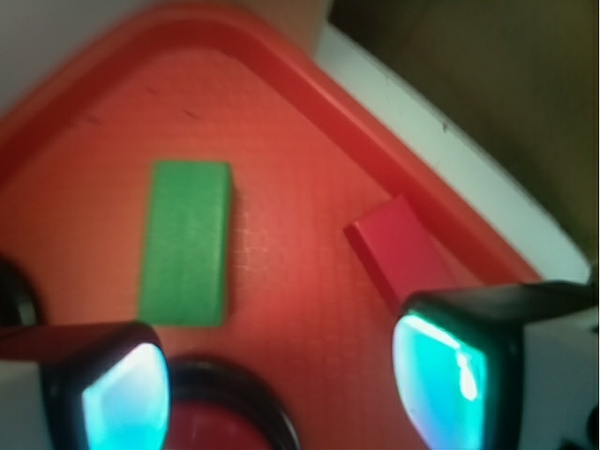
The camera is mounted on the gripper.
Q1. What is the distance between the camera and point (108,275) (mm)? Tell me briefly.
A1. The estimated depth of point (108,275) from the camera is 134 mm.

Q2. Estimate the true distance between point (589,225) and point (351,307). Give it in mm. Tell me briefly.
A2. The segment joining point (589,225) and point (351,307) has a length of 150 mm.

Q3. What's the depth to point (167,340) (mm)? Tell me briefly.
A3. Point (167,340) sits 131 mm from the camera.

Q4. Distance between point (260,33) and point (302,94) please
Give it in mm. Tell me briefly.
A4. As the crow flies, point (260,33) to point (302,94) is 35 mm.

Q5. Looking at this photo, would you say point (589,225) is nearer to the camera than point (184,217)?
A5. no

Q6. Can you tell how far point (260,33) is from the camera (mm)? Tell me briefly.
A6. Point (260,33) is at a depth of 145 mm.

Q7. Quick sanity check: point (302,94) more than 68 mm out from the camera?
A7. yes

Q8. Point (351,307) is how far from the camera (mm)? Tell me briefly.
A8. Measured from the camera, point (351,307) is 143 mm away.

